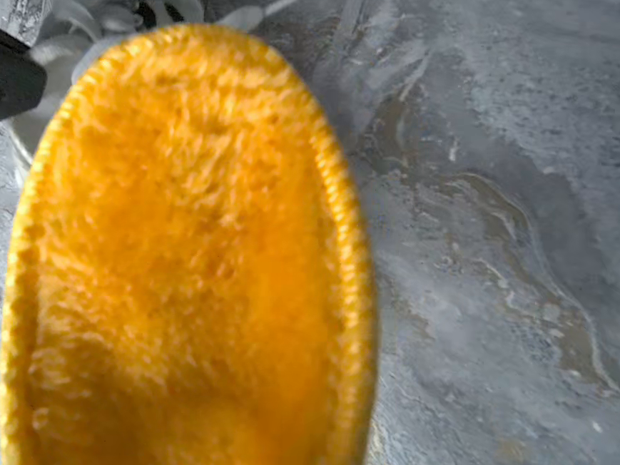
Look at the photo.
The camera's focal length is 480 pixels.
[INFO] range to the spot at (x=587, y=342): 205 mm
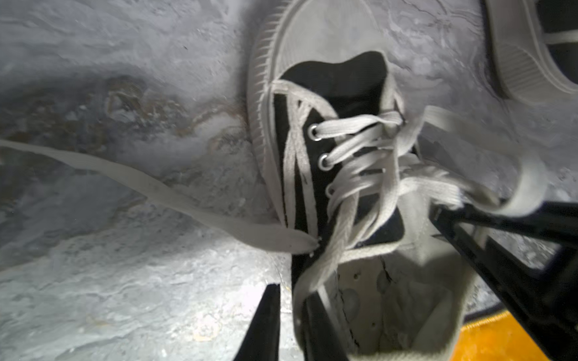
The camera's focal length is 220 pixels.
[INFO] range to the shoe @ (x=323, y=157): 130 mm
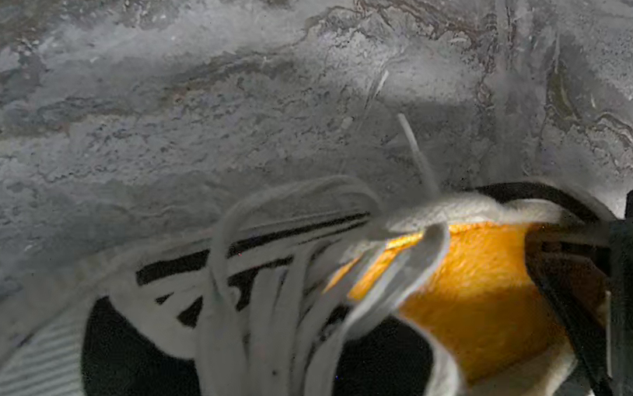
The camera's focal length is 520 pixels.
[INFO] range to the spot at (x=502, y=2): 253 mm
